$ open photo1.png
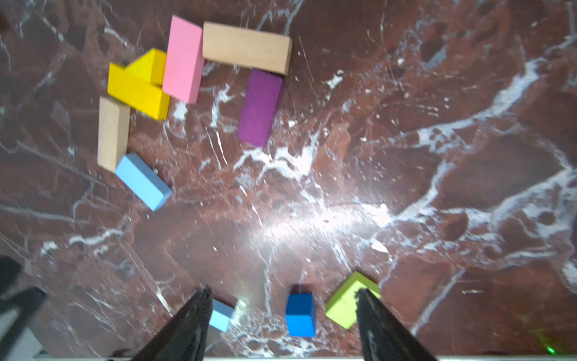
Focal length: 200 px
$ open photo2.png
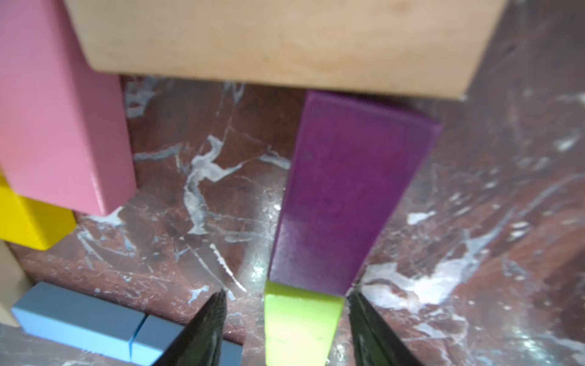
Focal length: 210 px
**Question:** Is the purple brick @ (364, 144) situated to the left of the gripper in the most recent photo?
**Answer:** No.

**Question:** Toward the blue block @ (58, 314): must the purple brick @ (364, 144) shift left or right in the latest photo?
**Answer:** left

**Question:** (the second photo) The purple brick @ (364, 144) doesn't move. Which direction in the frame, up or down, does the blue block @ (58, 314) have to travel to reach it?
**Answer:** up

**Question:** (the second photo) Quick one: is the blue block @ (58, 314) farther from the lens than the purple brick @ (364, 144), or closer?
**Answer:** farther

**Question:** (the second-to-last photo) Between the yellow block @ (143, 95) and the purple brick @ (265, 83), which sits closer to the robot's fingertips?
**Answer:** purple brick

